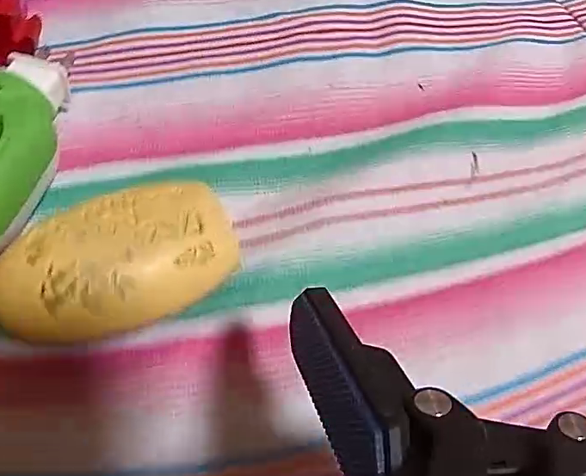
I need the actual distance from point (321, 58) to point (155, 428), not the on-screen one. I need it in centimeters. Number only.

16.0

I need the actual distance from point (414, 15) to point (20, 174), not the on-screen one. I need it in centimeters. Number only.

19.6

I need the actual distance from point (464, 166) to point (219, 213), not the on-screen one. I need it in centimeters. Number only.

10.3

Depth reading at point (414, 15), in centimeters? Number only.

24.2

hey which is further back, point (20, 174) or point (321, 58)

point (321, 58)

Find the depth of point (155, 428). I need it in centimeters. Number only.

14.1

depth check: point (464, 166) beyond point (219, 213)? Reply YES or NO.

YES

